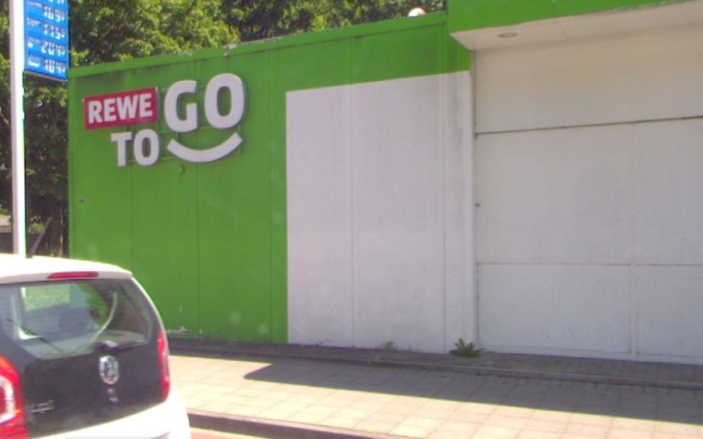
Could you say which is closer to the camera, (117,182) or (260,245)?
(260,245)

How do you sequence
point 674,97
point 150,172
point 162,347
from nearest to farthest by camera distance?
1. point 162,347
2. point 674,97
3. point 150,172

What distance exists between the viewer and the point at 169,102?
1049cm

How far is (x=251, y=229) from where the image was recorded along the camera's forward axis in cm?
1015

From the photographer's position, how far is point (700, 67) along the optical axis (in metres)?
8.60

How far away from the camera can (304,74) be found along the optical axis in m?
9.87

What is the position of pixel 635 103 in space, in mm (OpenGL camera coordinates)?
(2836, 1137, -8776)

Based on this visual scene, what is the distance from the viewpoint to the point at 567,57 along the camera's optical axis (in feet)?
29.6

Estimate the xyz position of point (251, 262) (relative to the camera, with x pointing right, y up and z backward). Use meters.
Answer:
(-1.31, -0.53, -10.16)

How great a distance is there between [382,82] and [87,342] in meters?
6.53

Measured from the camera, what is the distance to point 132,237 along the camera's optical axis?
10848 mm

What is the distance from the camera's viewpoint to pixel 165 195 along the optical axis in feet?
35.0

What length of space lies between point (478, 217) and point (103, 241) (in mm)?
5284

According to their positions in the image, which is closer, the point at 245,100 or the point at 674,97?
the point at 674,97

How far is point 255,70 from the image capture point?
1014 cm

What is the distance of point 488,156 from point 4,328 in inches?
276

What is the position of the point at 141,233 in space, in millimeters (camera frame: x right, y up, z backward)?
(-2959, -179, -10798)

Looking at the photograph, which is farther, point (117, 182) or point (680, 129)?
point (117, 182)

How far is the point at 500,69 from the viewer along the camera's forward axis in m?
9.27

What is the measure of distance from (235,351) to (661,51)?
5.57m

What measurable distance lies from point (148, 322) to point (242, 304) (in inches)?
244

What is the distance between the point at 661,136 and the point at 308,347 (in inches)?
173

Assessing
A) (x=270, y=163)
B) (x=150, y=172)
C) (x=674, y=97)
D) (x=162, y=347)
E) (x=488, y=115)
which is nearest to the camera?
(x=162, y=347)
